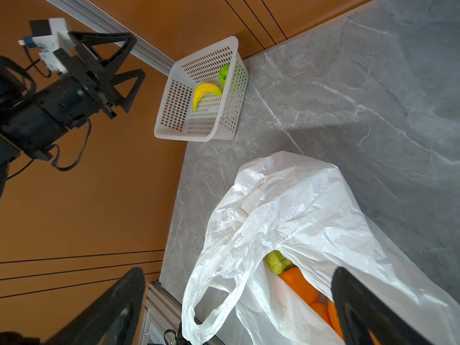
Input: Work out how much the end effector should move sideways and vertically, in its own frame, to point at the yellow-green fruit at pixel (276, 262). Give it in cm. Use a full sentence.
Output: The gripper should go 6.6 cm to the right and 18.5 cm down.
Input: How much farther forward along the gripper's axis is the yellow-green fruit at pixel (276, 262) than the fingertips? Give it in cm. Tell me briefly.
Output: Approximately 15.4 cm.
